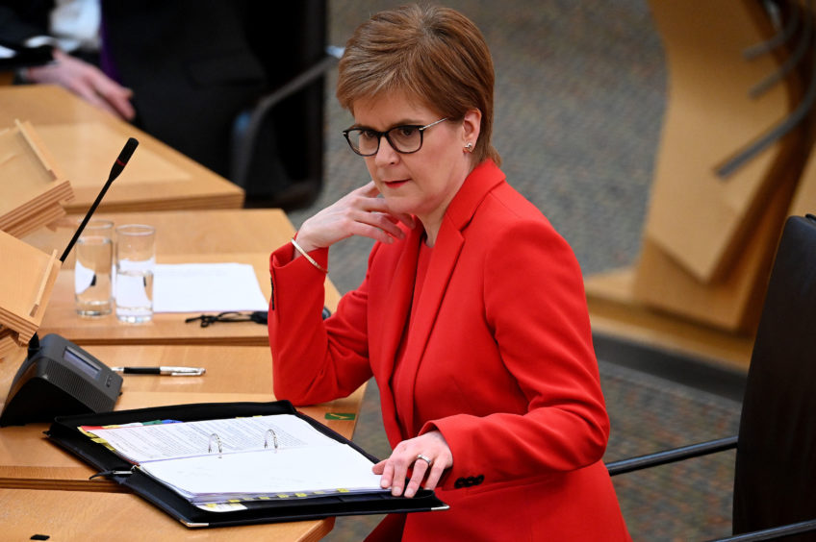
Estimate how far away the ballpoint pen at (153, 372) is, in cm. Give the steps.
Edges: (114, 371), (206, 371)
True size across the view ≈ 13.3 cm
Apparent size = 206 − 114 = 92 px
Focal length ≈ 7180 px
Depth = focal length × true size ÷ apparent size = 7180 × 13.3 ÷ 92 = 1038.0 cm
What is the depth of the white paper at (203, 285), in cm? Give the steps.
Edges: (152, 289), (261, 288)
True size across the view ≈ 16.2 cm
Apparent size = √((261 − 152)² + (289 − 288)²) = 109 px
Depth = focal length × true size ÷ apparent size = 7180 × 16.2 ÷ 109 = 1067.1 cm
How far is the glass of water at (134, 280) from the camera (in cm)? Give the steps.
Edges: (136, 224), (132, 323)
True size across the view ≈ 14.6 cm
Apparent size = √((136 − 132)² + (323 − 224)²) = 99 px
Depth = focal length × true size ÷ apparent size = 7180 × 14.6 ÷ 99 = 1058.9 cm
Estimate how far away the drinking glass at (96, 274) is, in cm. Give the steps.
Edges: (95, 220), (92, 316)
True size across the view ≈ 14.3 cm
Apparent size = √((95 − 92)² + (316 − 220)²) = 96 px
Depth = focal length × true size ÷ apparent size = 7180 × 14.3 ÷ 96 = 1069.5 cm
